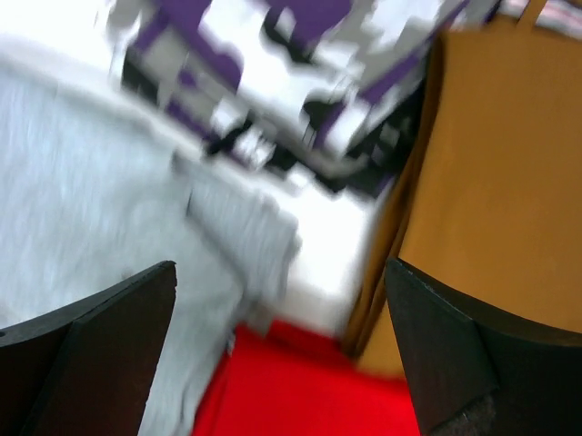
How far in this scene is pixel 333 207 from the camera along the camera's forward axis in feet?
0.965

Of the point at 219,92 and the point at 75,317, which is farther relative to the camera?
the point at 219,92

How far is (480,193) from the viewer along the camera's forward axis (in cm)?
23.5

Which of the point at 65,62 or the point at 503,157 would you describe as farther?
the point at 65,62

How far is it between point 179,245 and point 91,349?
181 mm

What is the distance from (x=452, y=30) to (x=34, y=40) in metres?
0.319

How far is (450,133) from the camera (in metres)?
0.219

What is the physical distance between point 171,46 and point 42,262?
18.7cm

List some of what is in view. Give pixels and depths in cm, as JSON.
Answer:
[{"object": "brown garment", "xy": [500, 163], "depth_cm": 23.0}, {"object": "grey shirt", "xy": [91, 182], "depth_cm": 25.6}, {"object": "camouflage garment", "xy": [273, 64], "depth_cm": 24.0}, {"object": "red garment", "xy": [300, 391], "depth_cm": 25.7}]

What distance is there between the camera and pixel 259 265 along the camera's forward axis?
265mm

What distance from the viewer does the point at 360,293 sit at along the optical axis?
29.1 cm

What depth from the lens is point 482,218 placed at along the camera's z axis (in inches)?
9.48

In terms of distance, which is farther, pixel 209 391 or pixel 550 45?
pixel 209 391

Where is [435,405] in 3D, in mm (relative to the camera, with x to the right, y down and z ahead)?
(39, 51, 97)

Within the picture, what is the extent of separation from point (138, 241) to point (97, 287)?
48 millimetres

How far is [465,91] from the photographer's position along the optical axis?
215 millimetres

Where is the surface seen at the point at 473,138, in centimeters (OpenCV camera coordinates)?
(11.3, -5.1, 22.3)

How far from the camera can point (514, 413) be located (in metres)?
0.065
